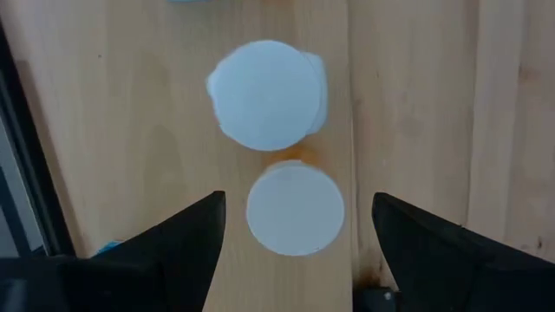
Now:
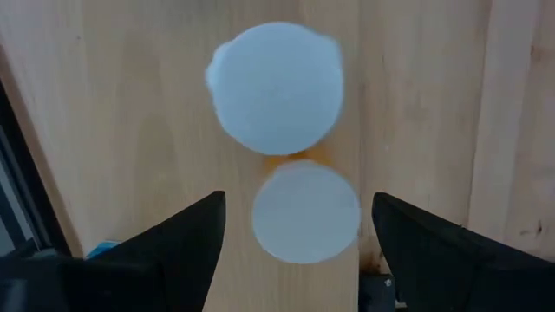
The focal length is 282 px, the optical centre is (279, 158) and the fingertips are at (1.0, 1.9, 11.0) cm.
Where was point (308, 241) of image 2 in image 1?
[297, 232]
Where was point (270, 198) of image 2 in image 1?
[263, 192]
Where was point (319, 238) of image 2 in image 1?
[308, 230]
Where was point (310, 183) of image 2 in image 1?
[298, 179]
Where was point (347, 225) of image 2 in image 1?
[333, 219]
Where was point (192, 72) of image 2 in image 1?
[197, 83]
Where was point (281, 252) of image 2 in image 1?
[275, 244]
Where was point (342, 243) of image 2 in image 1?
[330, 235]
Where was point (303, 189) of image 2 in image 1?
[292, 185]
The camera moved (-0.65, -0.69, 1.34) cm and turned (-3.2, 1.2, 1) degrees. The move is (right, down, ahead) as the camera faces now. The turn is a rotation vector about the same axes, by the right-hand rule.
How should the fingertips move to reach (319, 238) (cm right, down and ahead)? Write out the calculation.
Same point in image 1: (308, 230)
Lens distortion: small
Without the rotation = (308, 230) rotated by (3.2, -1.2, -1) degrees = (303, 213)
Disparity in y = 213 - 238 = -25 px
Pixels from centre = 213 - 158 = 55 px
Depth = (focal length * move down - pixels from centre * move ahead) / disparity = (282 * (-0.69) - 55 * 1.34) / (-25) = (-194.58 - 73.7) / (-25) = -268.28 / (-25) = 10.7 cm
Right of the camera = (x - centre x) * depth / focal length = (319 - 279) * 10.7 / 282 = 1.5 cm
Down from the camera = (y - centre y) * depth / focal length = (238 - 158) * 10.7 / 282 = 3.0 cm
Offset = (right, down, depth) - fingertips = (1.5, 3.0, 10.7) - (1.0, 1.9, 11.0) = (0.5, 1.1, -0.3) cm
Between the fingers? maybe
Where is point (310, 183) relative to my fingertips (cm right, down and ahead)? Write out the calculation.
Same point in image 1: (298, 179)
Lens distortion: small
Without the rotation = (298, 179) rotated by (3.2, -1.2, -1) degrees = (292, 163)
Disparity in y = 163 - 183 = -20 px
Pixels from centre = 163 - 158 = 5 px
Depth = (focal length * move down - pixels from centre * move ahead) / disparity = (282 * (-0.69) - 5 * 1.34) / (-20) = (-194.58 - 6.7) / (-20) = -201.28 / (-20) = 10.1 cm
Right of the camera = (x - centre x) * depth / focal length = (310 - 279) * 10.1 / 282 = 1.1 cm
Down from the camera = (y - centre y) * depth / focal length = (183 - 158) * 10.1 / 282 = 0.9 cm
Offset = (right, down, depth) - fingertips = (1.1, 0.9, 10.1) - (1.0, 1.9, 11.0) = (0.1, -1.0, -0.9) cm
Between the fingers? maybe
